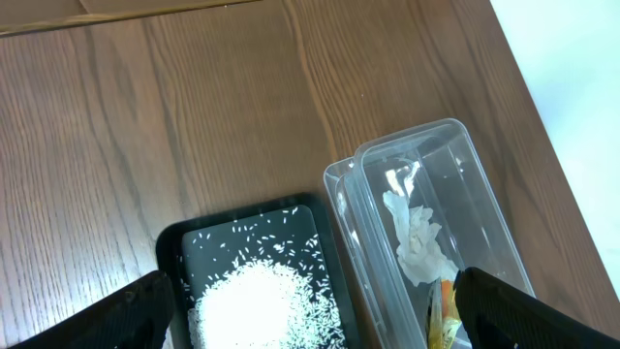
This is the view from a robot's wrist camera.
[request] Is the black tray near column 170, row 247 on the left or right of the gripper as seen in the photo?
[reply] left
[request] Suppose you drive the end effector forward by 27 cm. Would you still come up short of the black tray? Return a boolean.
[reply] false
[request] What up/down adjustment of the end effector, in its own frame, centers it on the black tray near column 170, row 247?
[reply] down by 15.9 cm
